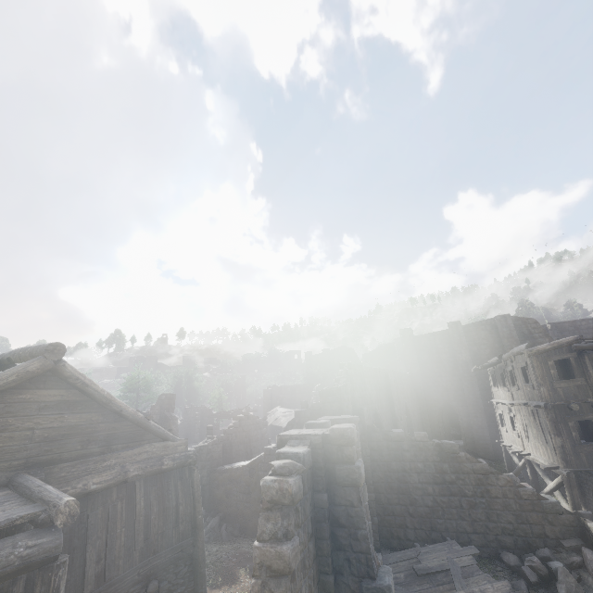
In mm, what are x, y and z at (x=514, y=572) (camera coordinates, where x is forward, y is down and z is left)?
(12023, 11178, -8848)

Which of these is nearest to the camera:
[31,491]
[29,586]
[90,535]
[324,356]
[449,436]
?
[31,491]

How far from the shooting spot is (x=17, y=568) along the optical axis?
4664mm

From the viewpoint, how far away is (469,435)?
2825 centimetres

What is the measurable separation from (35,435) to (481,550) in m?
17.6

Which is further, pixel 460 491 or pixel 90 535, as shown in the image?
pixel 460 491

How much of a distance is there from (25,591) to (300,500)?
5940 mm

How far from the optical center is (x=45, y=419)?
283 inches

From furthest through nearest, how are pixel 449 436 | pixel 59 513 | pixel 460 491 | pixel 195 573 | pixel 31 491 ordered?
pixel 449 436, pixel 460 491, pixel 195 573, pixel 31 491, pixel 59 513

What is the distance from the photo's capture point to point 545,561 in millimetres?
11922

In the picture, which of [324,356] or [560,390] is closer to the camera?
[560,390]

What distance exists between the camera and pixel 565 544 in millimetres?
12188

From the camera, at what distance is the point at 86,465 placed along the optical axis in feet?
25.1

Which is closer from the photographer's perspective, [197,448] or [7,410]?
[7,410]

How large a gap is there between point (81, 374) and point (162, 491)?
4375 millimetres

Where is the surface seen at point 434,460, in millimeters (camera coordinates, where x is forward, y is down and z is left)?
(14836, 8183, -6885)

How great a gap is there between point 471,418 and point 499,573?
18.2 meters

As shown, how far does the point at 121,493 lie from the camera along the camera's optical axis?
26.6ft

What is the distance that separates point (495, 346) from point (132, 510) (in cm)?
3173

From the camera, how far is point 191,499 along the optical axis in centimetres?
972

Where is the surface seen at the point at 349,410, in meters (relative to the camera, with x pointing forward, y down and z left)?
(15.63, 6.03, -2.81)

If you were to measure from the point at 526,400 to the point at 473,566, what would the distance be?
364 inches

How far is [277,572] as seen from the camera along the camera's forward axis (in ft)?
18.0
